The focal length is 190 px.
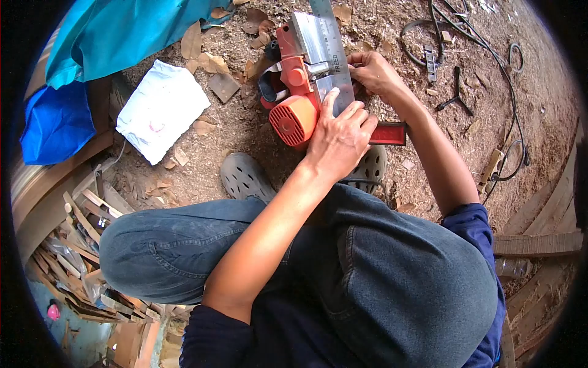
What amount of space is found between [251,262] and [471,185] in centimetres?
37.2

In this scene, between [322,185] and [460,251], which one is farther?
[322,185]

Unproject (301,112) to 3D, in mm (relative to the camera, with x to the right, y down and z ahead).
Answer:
(1, -106, 267)

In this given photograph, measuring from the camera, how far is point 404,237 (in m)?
0.15

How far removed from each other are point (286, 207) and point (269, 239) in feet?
0.17

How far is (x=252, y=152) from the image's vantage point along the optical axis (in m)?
0.46

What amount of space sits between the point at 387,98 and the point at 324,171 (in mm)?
170

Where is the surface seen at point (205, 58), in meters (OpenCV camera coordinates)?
(-0.204, -0.267, 0.299)

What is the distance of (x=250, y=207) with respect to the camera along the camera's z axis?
0.40m

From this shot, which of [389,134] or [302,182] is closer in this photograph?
[302,182]

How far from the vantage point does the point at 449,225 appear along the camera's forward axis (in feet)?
0.73

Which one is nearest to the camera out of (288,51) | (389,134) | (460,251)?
(460,251)

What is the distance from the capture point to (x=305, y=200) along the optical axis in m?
0.26

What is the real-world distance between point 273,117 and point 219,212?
8.13 inches

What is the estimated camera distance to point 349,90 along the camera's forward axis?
0.29 metres

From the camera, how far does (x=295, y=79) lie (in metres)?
0.25

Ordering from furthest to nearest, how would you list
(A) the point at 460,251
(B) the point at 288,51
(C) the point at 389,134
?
(C) the point at 389,134 > (B) the point at 288,51 > (A) the point at 460,251

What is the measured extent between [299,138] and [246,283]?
227mm

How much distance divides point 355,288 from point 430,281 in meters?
0.06

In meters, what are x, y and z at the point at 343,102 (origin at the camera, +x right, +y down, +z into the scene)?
(0.075, -0.146, 0.309)

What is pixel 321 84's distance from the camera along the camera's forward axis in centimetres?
27.0

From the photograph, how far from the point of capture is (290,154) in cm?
44.4
